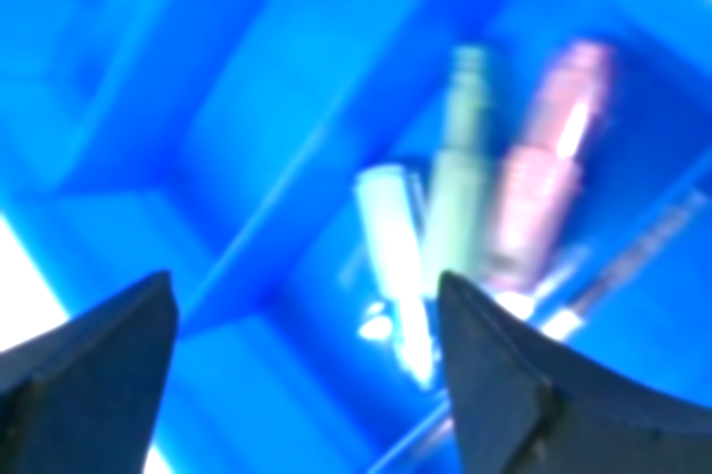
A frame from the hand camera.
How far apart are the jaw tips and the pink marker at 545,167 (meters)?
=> ~0.093m.
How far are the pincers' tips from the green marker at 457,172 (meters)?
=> ~0.083m.
